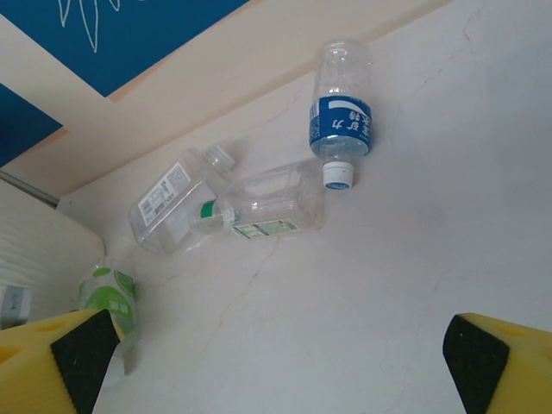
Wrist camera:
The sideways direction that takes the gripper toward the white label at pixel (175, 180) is left.
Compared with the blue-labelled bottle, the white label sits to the left in the photo.
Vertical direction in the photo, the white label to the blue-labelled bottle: up.
